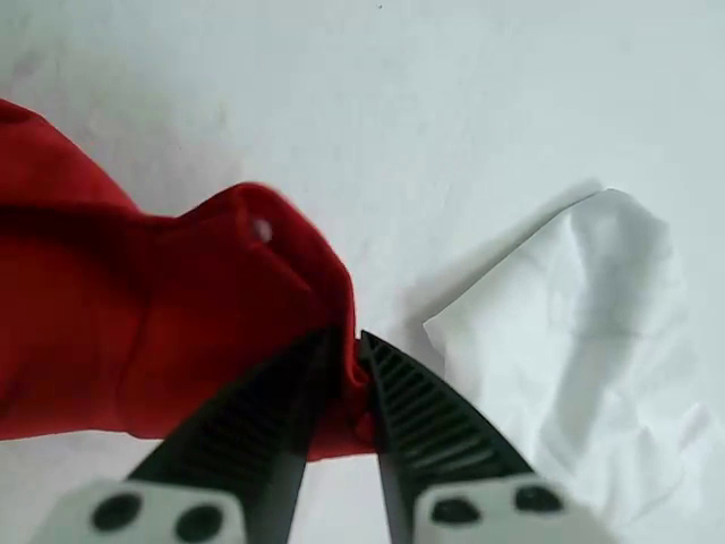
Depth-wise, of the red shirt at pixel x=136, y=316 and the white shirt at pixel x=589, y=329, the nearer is the red shirt.
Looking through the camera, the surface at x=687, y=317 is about twenty-seven centimetres away.
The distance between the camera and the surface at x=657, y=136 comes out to thirty centimetres.
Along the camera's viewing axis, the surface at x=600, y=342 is twenty-six centimetres out.
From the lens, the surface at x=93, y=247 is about eighteen centimetres away.
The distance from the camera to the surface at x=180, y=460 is nine centimetres.
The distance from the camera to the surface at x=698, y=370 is thirty centimetres.
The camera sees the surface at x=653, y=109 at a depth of thirty centimetres.
